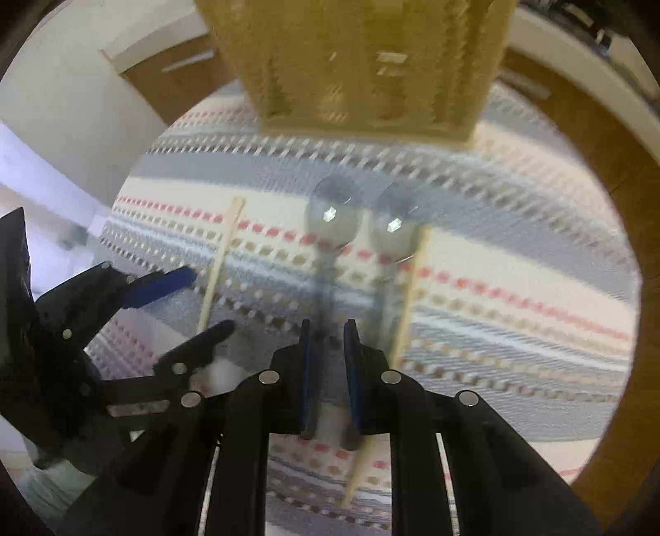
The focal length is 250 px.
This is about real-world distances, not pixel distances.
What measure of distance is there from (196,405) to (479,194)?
0.652ft

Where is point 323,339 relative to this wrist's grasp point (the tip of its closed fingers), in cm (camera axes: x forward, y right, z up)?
(1.9, -0.5, -0.6)

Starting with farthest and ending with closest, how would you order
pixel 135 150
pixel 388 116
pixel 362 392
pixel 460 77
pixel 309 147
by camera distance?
pixel 135 150
pixel 309 147
pixel 388 116
pixel 460 77
pixel 362 392

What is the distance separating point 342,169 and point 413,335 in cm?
12.4

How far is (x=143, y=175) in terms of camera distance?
225 millimetres

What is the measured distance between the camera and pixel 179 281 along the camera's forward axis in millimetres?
159

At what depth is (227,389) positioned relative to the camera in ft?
0.489

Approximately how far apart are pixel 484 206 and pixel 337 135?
0.408ft

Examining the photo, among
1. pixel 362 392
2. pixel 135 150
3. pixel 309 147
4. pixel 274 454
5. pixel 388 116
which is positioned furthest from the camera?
pixel 135 150

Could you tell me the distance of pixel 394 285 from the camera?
14.9 cm

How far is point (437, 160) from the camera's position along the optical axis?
0.166 m

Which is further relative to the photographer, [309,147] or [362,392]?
[309,147]

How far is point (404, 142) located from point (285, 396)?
0.185 m

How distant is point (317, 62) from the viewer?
118mm

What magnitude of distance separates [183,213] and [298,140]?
11.7 centimetres

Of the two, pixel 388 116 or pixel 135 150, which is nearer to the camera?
pixel 388 116

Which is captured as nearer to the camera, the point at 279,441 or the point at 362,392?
the point at 362,392

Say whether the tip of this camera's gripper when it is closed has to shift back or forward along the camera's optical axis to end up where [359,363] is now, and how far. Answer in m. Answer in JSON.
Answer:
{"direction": "back", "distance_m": 0.038}

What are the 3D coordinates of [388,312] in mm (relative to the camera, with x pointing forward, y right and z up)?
(146, 35, -26)

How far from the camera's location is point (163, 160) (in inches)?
8.78

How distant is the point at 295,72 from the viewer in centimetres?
12.9

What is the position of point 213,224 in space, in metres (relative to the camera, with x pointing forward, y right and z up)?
(0.184, -0.092, 0.034)

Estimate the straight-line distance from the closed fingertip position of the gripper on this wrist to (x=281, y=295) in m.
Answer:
0.047

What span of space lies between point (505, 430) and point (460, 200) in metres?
0.148

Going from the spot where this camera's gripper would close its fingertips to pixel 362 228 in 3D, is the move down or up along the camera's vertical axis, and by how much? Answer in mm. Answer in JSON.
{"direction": "up", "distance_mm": 62}

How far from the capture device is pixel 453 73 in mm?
102

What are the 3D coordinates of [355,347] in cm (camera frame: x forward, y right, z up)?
(10.0, 1.1, -3.3)
